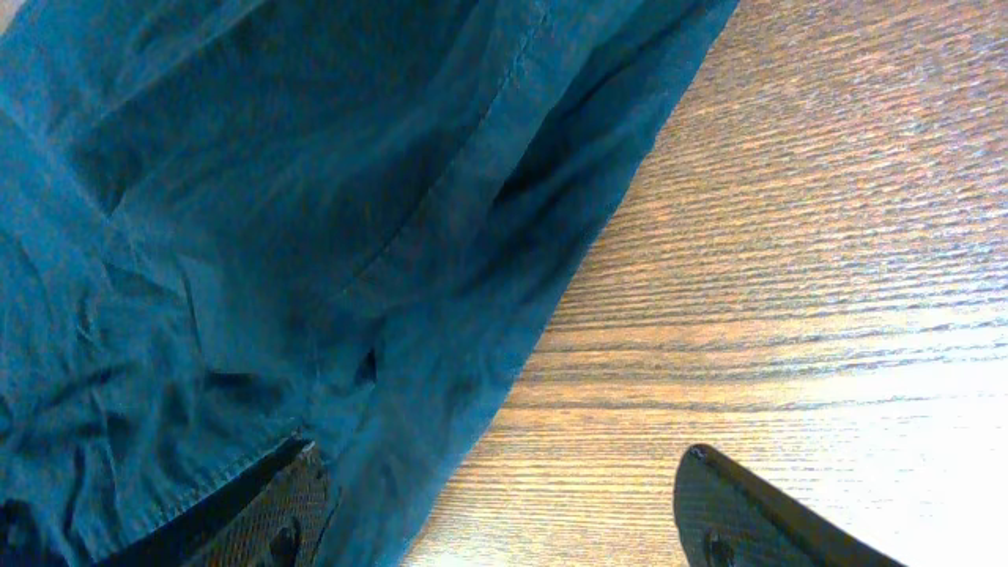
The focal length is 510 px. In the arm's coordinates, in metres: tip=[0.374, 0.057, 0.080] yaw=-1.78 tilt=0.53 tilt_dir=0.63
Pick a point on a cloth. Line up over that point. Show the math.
Cloth: at (317, 178)
Going straight down, the gripper lands at: (605, 362)
Offset right in the picture ≈ -0.115 m
Offset up in the picture ≈ 0.066 m
Picture right, in the arm's axes = (cos(yaw), sin(yaw)) = (cos(-1.78), sin(-1.78)) = (-0.208, -0.978)
Picture up, in the arm's axes = (-sin(yaw), cos(yaw)) = (0.978, -0.208)
Move = offset right × picture right + offset up × picture up = -0.115 × (-0.208, -0.978) + 0.066 × (0.978, -0.208) = (0.088, 0.099) m
New position = tip + move = (0.374, 0.057) + (0.088, 0.099) = (0.462, 0.156) m
Length of the move = √(0.088² + 0.099²) = 0.132 m
Lined up before the move (within 0.02 m)? 0.132 ≥ 0.02, so no
